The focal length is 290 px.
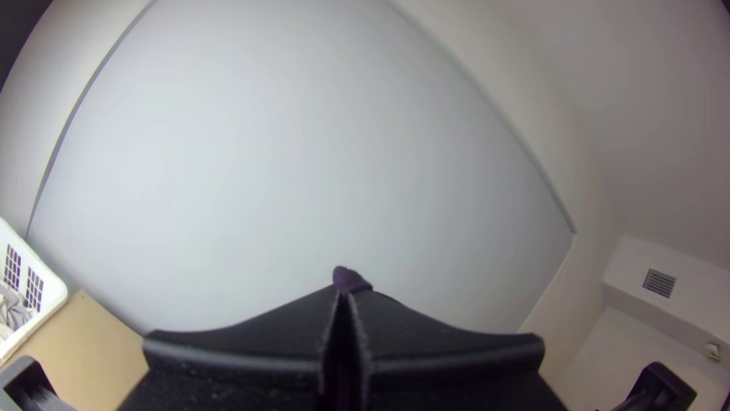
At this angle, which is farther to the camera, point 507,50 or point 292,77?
point 507,50

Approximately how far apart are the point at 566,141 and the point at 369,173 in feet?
3.095

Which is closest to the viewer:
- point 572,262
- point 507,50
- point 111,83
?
point 111,83

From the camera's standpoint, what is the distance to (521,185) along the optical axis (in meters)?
0.973

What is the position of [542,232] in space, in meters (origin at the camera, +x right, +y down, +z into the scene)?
(0.734, 0.105, 1.033)

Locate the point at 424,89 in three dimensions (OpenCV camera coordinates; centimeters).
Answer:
(18.8, -35.6, 83.5)

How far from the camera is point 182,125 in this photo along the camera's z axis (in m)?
0.653

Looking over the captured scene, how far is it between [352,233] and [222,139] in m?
0.441

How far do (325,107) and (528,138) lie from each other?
0.766m

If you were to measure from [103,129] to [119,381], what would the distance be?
693mm

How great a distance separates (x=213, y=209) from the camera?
2.294ft

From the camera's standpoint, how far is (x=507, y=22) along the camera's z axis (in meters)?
0.916

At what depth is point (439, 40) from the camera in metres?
0.838

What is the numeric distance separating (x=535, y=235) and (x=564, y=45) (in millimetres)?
777

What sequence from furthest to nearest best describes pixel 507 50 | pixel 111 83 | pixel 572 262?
1. pixel 572 262
2. pixel 507 50
3. pixel 111 83

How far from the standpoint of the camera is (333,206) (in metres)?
0.787

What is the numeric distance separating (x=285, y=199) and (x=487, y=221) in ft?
2.178

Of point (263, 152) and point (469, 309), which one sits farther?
point (469, 309)

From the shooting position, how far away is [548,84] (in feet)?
3.274

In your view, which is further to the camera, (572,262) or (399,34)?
(572,262)

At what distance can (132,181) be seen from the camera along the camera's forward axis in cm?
62.1

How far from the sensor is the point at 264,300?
759 mm

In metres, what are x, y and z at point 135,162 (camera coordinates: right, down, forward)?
(-0.633, -0.127, 0.620)
